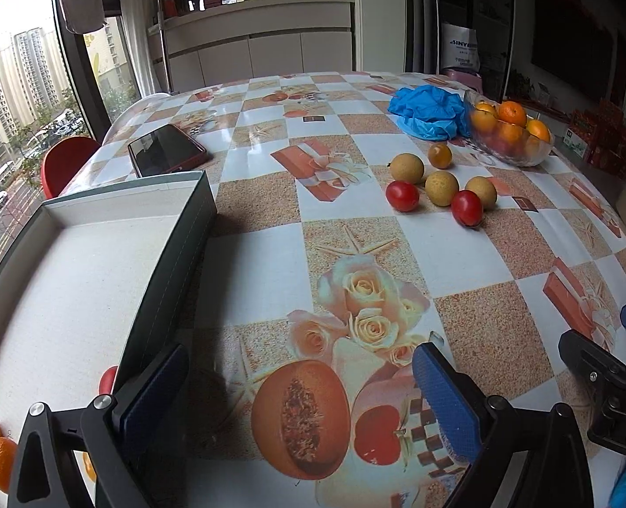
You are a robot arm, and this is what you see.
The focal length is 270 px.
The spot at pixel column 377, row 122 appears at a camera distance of 292 mm.
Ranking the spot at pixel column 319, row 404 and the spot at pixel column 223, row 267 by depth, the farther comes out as the spot at pixel column 223, row 267.
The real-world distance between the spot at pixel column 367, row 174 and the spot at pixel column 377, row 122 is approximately 127 mm.
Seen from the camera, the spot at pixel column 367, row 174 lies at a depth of 212 mm.
